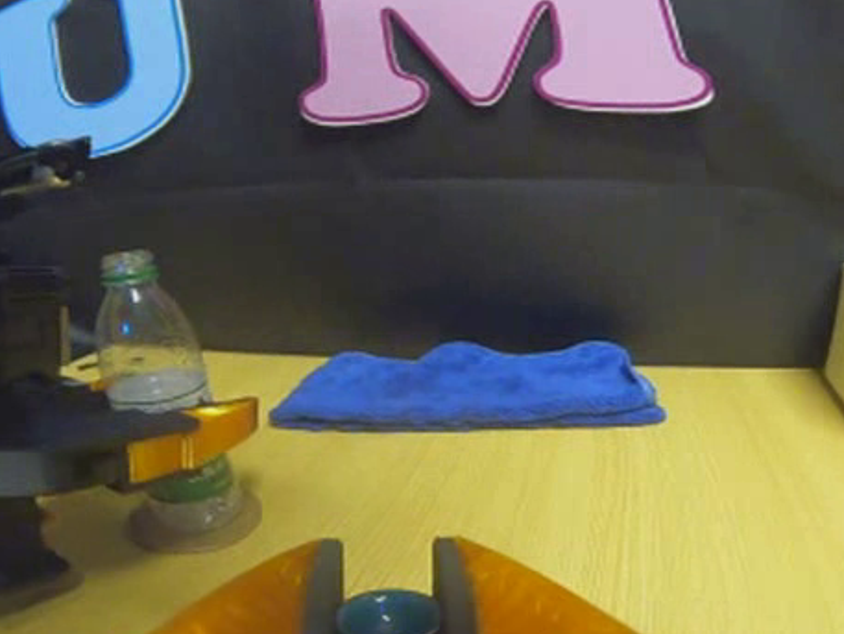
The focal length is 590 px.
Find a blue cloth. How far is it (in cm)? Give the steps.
Position in the image: (475, 387)
Opposite edges: (298, 386), (651, 386)
Apparent size = 651 - 298 = 353 px
True size ~ 35.1 cm
Distance = focal length * true size / apparent size = 590 * 35.1 / 353 = 58.7 cm
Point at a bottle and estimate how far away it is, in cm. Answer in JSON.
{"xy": [154, 368], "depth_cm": 32.9}
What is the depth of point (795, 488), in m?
0.354
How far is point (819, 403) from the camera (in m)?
0.471
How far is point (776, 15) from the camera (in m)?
0.392
